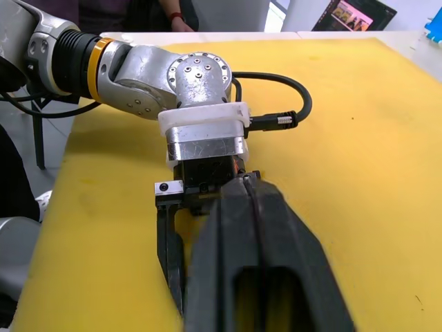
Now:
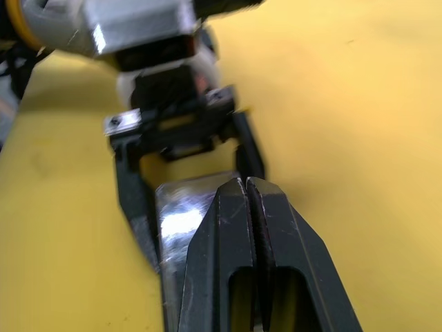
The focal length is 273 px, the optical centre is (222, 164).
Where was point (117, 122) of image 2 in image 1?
[164, 188]
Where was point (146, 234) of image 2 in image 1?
[178, 284]
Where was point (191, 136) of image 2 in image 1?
hidden
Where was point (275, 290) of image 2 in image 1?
on the gripper
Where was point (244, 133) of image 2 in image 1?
hidden
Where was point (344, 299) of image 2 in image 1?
on the gripper
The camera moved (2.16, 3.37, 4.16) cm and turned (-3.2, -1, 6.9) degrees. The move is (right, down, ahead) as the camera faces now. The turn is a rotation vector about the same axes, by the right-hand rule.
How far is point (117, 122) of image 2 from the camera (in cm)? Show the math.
In image 1: (164, 188)
Lens distortion: small
Corrected for the turn = (164, 188) rotated by (3.2, 1, -6.9) degrees = (172, 179)
Disparity in y = 179 - 122 = 57 px
Pixels from centre = 179 - 164 = 15 px
Depth = (focal length * move down - pixels from centre * move ahead) / disparity = (273 * 3.37 - 15 * 4.16) / 57 = (920.01 - 62.4) / 57 = 857.61 / 57 = 15.0 cm
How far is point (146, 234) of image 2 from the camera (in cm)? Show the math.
In image 1: (178, 284)
Lens distortion: small
Corrected for the turn = (178, 284) rotated by (3.2, 1, -6.9) degrees = (197, 270)
Disparity in x = 197 - 146 = 51 px
Pixels from centre = 197 - 222 = -25 px
Depth = (focal length * move right - pixels from centre * move ahead) / disparity = (273 * 2.16 - (-25) * 4.16) / 51 = (589.68 - (-104)) / 51 = 693.68 / 51 = 13.6 cm
